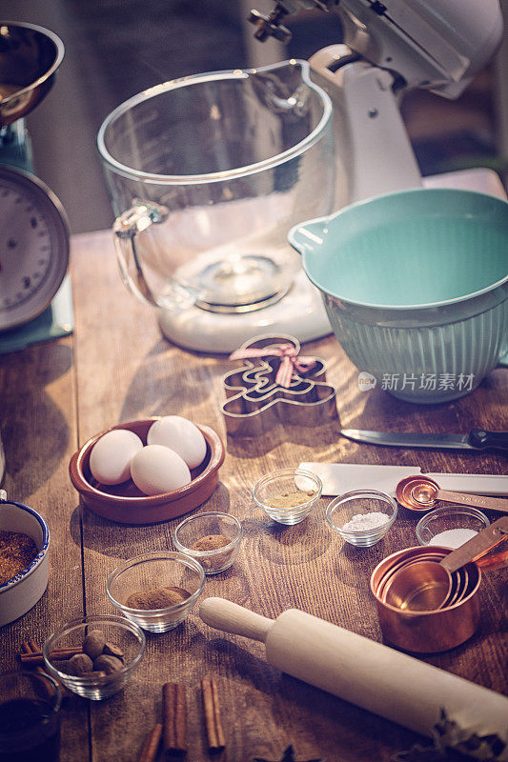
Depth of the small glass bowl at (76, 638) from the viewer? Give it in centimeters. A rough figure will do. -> ~92 centimeters
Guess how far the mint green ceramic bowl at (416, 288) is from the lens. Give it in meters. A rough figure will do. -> ~1.17 meters
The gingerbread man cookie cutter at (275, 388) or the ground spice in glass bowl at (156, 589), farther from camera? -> the gingerbread man cookie cutter
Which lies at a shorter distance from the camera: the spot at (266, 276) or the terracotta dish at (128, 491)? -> the terracotta dish at (128, 491)
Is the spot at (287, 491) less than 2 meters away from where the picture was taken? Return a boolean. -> true
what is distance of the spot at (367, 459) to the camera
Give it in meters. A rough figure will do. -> ~1.05 meters
